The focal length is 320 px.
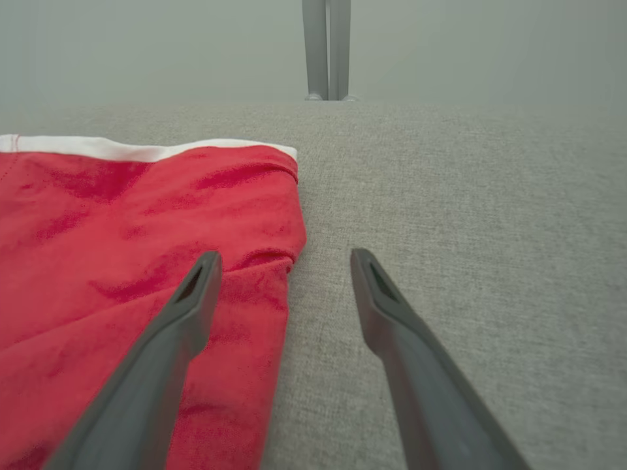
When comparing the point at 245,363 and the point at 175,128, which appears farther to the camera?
the point at 175,128

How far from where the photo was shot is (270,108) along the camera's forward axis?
0.294m

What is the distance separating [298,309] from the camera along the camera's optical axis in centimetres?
13.8

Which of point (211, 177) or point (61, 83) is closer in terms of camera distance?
point (211, 177)

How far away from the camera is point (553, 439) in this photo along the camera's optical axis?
0.106 m

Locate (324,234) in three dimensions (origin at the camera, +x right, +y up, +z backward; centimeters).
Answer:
(0.5, 0.1, -16.9)

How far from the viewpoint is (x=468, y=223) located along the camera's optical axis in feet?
0.558

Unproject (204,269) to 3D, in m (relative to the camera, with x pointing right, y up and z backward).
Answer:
(-0.034, -0.011, -0.096)

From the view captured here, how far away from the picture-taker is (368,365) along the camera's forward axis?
0.401ft

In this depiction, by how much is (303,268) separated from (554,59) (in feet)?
1.876

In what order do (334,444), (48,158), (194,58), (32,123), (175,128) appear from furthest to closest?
1. (194,58)
2. (32,123)
3. (175,128)
4. (48,158)
5. (334,444)

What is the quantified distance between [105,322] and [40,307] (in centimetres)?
3.4

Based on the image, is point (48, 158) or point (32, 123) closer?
point (48, 158)

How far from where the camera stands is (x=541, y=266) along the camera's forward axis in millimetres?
151

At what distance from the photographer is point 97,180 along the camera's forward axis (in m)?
0.153

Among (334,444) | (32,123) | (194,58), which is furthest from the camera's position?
(194,58)

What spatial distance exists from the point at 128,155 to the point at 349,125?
16.6cm

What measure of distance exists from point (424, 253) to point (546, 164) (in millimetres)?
112

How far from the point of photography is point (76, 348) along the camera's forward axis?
0.318ft

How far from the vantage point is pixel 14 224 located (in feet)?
0.426

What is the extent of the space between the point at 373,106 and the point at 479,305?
8.11 inches

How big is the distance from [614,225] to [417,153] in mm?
106

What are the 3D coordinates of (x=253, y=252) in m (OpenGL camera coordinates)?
(-0.024, -0.007, -0.129)
